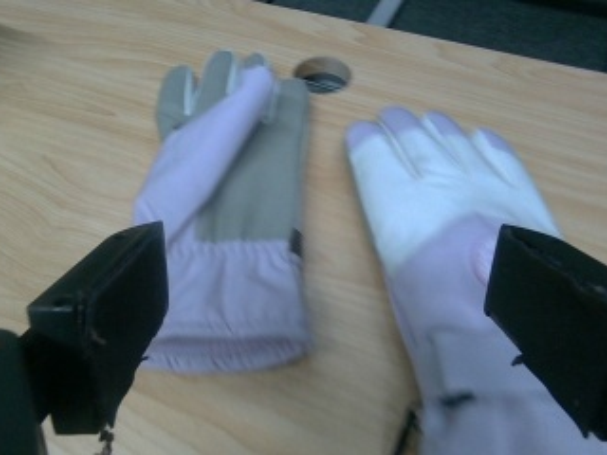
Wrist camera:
I want to know how far point column 300, row 372 is from the camera. Roughly is fine.
approx. 222mm
How far does point column 452, row 25 lie from the point of view of this shot? Roughly is fine.
approx. 1398mm
Compare point column 446, row 31 with point column 283, row 427: which one is closer to the camera?
point column 283, row 427
